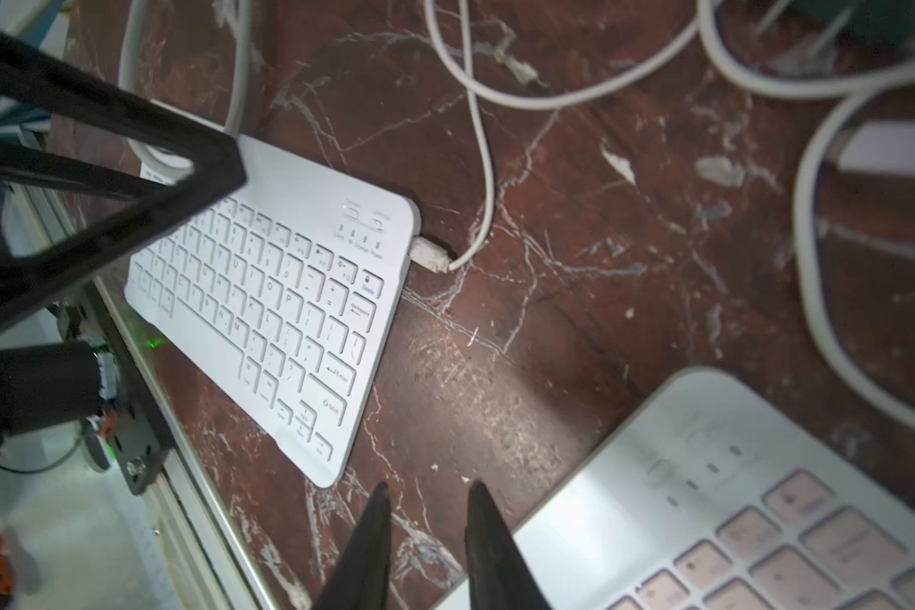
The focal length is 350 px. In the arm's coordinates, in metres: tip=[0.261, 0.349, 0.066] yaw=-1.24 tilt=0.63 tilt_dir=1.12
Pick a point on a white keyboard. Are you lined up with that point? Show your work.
White keyboard: at (268, 288)
Spot straight below the gripper: (489, 427)
Gap right in the image ~ -0.133 m
Gap up in the image ~ 0.053 m
Image right, in the arm's axes = (cos(yaw), sin(yaw)) = (cos(-1.24), sin(-1.24)) = (0.325, -0.946)
Image up, in the arm's axes = (-sin(yaw), cos(yaw)) = (0.946, 0.325)
Move = gap right * image right + gap up * image up = -0.133 * (0.325, -0.946) + 0.053 * (0.946, 0.325) = (0.007, 0.143) m
Goal = tip + move = (0.261, 0.349) + (0.007, 0.143) = (0.268, 0.492) m
Length of the move = sqrt(0.007**2 + 0.143**2) = 0.143 m
Lined up (within 0.02 m)? 0.143 >= 0.02, so no
